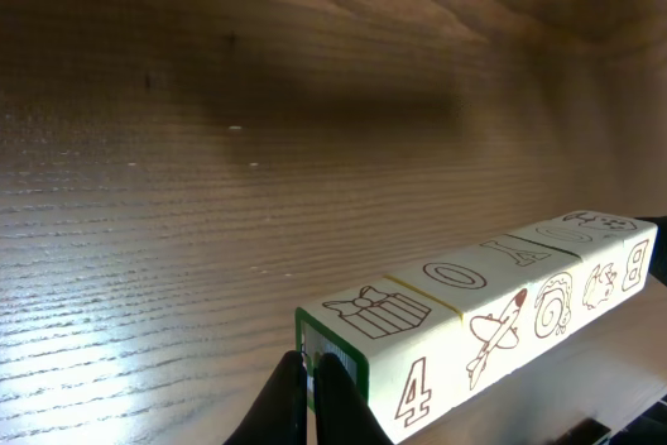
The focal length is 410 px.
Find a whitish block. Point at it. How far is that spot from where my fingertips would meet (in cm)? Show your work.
Where the fingertips would meet: at (308, 373), depth ≈ 9.5 cm
Whitish block: at (431, 330), depth ≈ 9.7 cm
Ahead = object depth − fingertip depth = 9.7 − 9.5 = 0.2 cm
Right of the fingertips ≈ 2.9 cm
Down from the fingertips ≈ -1.0 cm
Straight-line distance = √(ahead² + right² + down²) = √(0.2² + 2.9² + (-1.0)²) = 3.1 cm
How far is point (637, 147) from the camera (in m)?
0.384
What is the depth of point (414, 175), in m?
0.238
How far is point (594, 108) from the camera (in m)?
0.330
